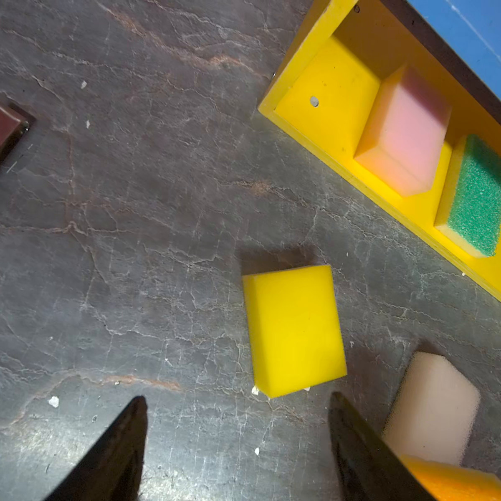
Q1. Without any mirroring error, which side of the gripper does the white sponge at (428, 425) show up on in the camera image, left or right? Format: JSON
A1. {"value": "right"}

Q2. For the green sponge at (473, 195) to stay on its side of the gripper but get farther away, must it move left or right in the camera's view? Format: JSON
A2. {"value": "right"}

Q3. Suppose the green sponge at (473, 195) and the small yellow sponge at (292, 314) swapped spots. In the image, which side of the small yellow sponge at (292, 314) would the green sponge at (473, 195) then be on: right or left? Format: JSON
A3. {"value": "left"}

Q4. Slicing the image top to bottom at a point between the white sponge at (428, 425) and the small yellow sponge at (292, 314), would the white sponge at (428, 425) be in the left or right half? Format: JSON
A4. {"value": "right"}

